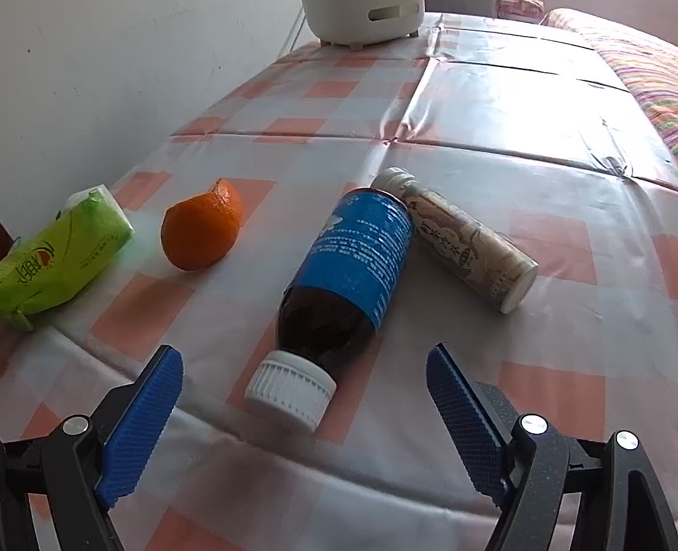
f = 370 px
depth reading for the white wall seen at [94, 18]: 36.0cm.
viewer distance to the checked table seen at [509, 106]: 31.5cm.
range offset pixel [438, 0] behind pixel [287, 153]: 119.1cm.
true distance the white wall seen at [94, 18] to the checked table seen at [509, 106]: 59.5cm.
